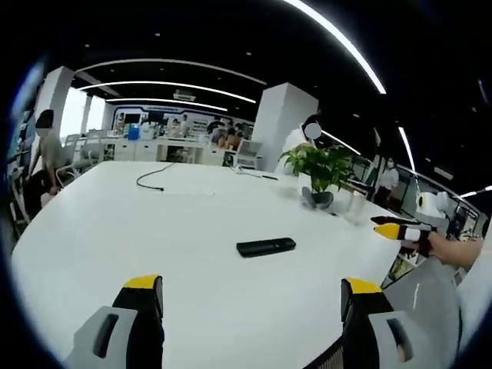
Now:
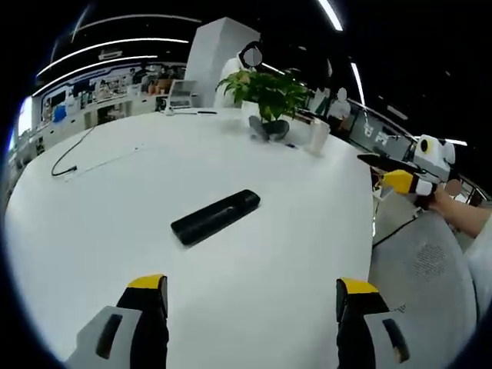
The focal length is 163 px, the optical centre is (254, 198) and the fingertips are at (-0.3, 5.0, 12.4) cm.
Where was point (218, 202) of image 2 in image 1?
[268, 240]
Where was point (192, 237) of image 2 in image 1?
[248, 253]
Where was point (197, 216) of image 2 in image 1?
[253, 243]
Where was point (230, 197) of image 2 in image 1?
[276, 239]
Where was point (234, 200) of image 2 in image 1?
[279, 241]
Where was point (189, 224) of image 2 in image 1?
[248, 246]
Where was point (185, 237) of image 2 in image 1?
[244, 252]
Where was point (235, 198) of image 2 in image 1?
[280, 240]
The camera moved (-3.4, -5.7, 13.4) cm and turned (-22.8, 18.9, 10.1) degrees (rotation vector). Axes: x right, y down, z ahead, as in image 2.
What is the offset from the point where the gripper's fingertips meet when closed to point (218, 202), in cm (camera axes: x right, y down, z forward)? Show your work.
In image 1: (268, 240)
Lens distortion: small
Without the rotation = (268, 240) rotated by (22.8, -18.9, -10.1) degrees = (215, 176)
Shift in y = 176 - 202 = -26 px
Pixels from centre = 176 - 198 = -22 px
Depth = (focal length * move down - pixels from centre * move ahead) / shift = (163 * (-5.7) - (-22) * 13.4) / (-26) = (-929.1 - (-294.8)) / (-26) = -634.3 / (-26) = 24.4 cm
Right of the camera = (x - centre x) * depth / focal length = (218 - 254) * 24.4 / 163 = -5.4 cm
Down from the camera = (y - centre y) * depth / focal length = (202 - 198) * 24.4 / 163 = 0.6 cm
Offset = (right, down, depth) - fingertips = (-5.4, 0.6, 24.4) - (-0.3, 5.0, 12.4) = (-5.1, -4.4, 12.0) cm
Between the fingers? no
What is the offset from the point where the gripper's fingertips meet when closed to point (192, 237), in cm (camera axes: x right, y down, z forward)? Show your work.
In image 1: (248, 253)
Lens distortion: small
Without the rotation = (248, 253) rotated by (22.8, -18.9, -10.1) degrees = (197, 192)
Shift in y = 192 - 237 = -45 px
Pixels from centre = 192 - 198 = -6 px
Depth = (focal length * move down - pixels from centre * move ahead) / shift = (163 * (-5.7) - (-6) * 13.4) / (-45) = (-929.1 - (-80.4)) / (-45) = -848.7 / (-45) = 18.9 cm
Right of the camera: about -7.7 cm
Down from the camera: about 4.9 cm
Offset = (right, down, depth) - fingertips = (-7.7, 4.9, 18.9) - (-0.3, 5.0, 12.4) = (-7.4, -0.1, 6.5) cm
Between the fingers? no
